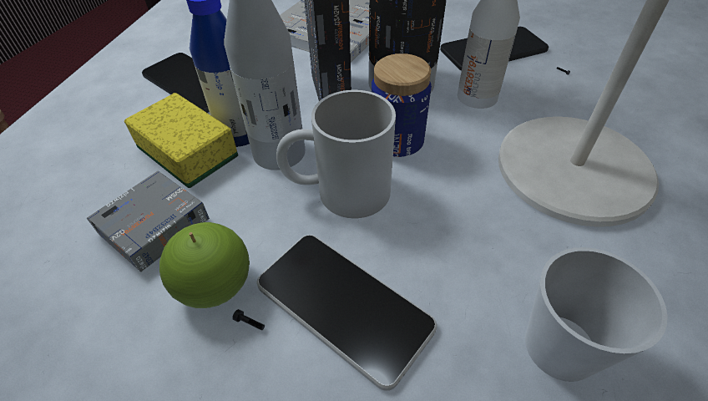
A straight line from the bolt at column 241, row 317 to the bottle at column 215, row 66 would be 24.2 cm long.
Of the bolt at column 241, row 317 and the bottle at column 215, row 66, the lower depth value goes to the bolt.
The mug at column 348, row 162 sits 38.1 cm from the camera.
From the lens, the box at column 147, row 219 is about 40.8 cm away.
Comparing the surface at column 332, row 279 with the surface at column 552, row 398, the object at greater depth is the surface at column 332, row 279.
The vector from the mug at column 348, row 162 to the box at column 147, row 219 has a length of 19.5 cm.
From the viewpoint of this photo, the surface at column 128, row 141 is 52.1 cm away.
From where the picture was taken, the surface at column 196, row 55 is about 42.8 cm away.
